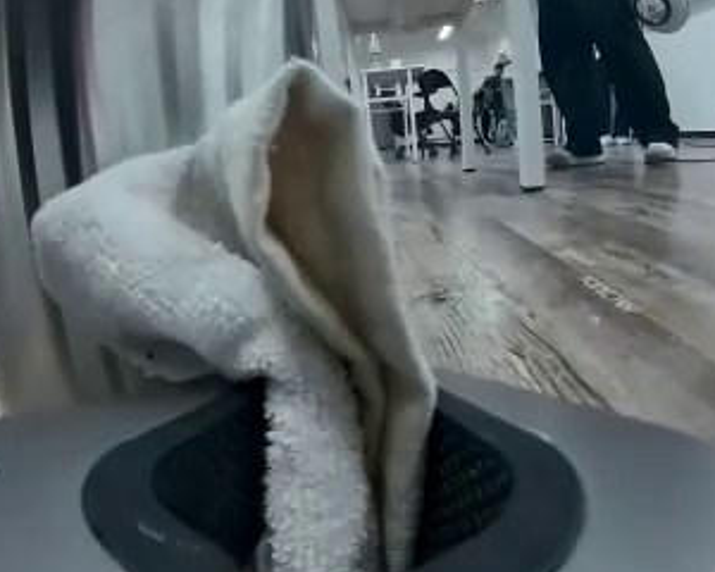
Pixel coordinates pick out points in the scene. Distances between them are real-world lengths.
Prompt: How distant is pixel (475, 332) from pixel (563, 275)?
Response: ~0.143 metres

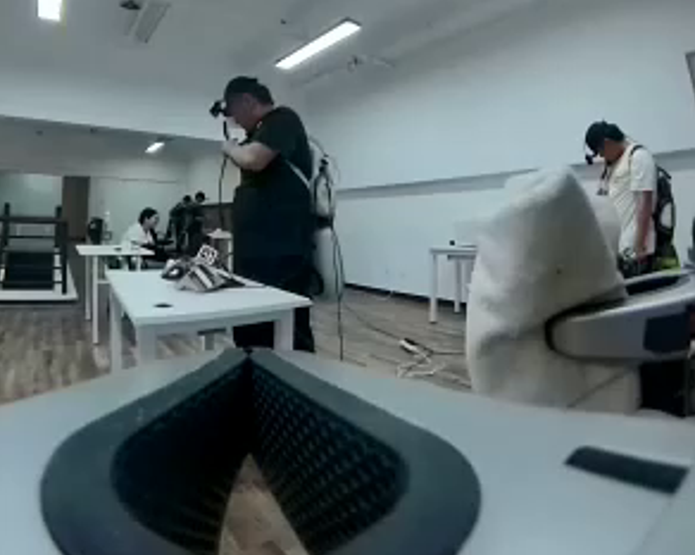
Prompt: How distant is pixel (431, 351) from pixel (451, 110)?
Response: ~2.649 metres

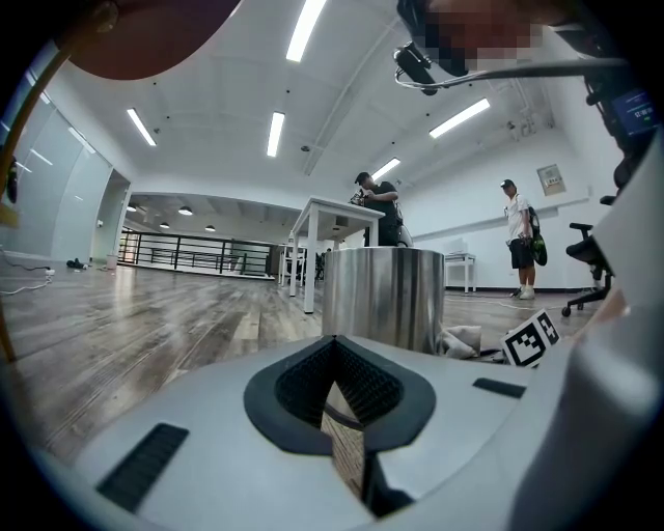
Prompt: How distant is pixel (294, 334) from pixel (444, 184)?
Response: ~4.710 metres

